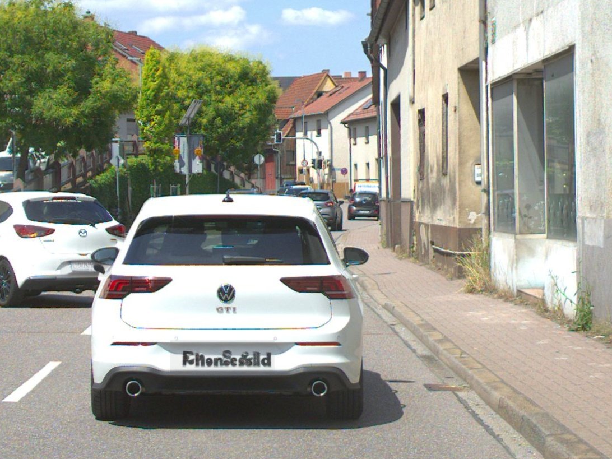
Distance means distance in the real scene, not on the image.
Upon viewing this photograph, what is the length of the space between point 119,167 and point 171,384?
6163 centimetres

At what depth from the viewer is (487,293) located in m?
23.8

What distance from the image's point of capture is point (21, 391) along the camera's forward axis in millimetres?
13908

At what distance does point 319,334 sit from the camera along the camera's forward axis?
11.5 metres

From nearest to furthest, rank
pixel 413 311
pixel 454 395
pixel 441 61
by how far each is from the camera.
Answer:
1. pixel 454 395
2. pixel 413 311
3. pixel 441 61

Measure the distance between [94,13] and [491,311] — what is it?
36.9 meters

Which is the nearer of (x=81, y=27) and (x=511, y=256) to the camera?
(x=511, y=256)

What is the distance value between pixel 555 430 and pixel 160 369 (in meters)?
2.35

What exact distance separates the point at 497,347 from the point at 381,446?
18.2 feet

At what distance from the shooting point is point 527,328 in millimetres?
18117

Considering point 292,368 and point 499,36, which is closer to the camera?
point 292,368

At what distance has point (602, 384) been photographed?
42.7 feet

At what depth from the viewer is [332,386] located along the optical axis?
38.9 feet

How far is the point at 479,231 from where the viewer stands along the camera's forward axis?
27810mm

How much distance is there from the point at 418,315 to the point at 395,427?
9335mm

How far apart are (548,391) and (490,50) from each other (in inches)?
531

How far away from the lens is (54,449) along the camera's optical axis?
11.0 meters

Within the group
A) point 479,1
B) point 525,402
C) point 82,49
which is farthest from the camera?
point 82,49

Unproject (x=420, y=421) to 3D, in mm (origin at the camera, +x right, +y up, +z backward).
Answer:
(733, -1225, -12363)

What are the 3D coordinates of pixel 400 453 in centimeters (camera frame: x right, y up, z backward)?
(54, -126, -1091)

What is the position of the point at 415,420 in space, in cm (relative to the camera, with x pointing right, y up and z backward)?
(70, -121, -1232)

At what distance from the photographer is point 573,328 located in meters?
17.8

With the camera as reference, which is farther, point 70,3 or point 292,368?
point 70,3
